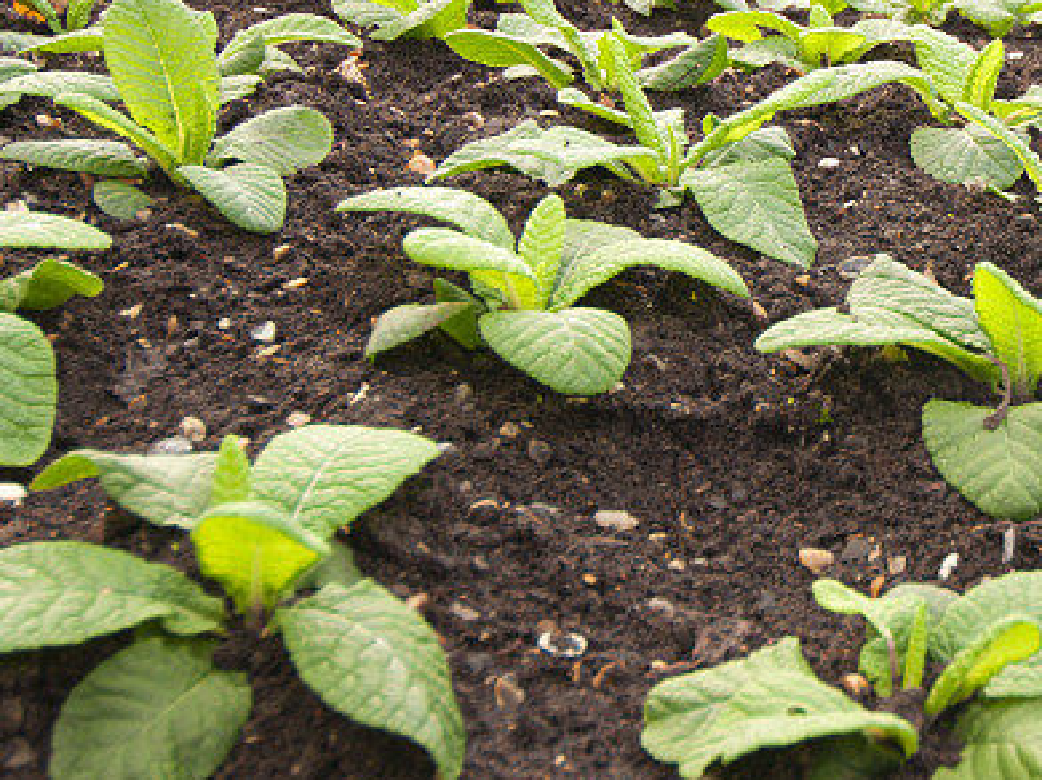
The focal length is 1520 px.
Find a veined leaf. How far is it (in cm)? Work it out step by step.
Pixel: (757, 711)
Edge pixels: (645, 717), (904, 719)
Size in pixels = sqrt((904 - 645)^2 + (719 - 717)^2) = 259 px
Physical size: about 11.1 cm
Depth = focal length * physical size / size in pixels = 1520 * 11.1 / 259 = 65.1 cm
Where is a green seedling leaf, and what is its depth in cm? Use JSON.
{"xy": [14, 610], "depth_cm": 61.4}
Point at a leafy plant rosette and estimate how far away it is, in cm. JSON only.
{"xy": [180, 618], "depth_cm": 64.6}
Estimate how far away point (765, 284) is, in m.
0.954
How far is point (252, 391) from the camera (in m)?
0.823
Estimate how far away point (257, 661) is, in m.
0.671
